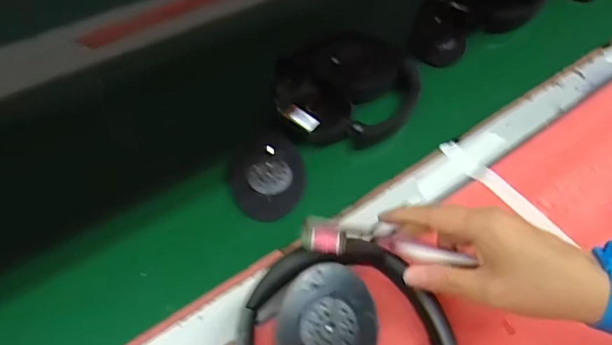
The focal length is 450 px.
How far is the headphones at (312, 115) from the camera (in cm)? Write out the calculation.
Edge pixels: (233, 199), (413, 62)
True span ≈ 23.4 cm
Span in pixels = √((413 − 233)² + (199 − 62)²) = 226 px
Distance = focal length × true span ÷ span in pixels = 450 × 23.4 ÷ 226 = 46.6 cm
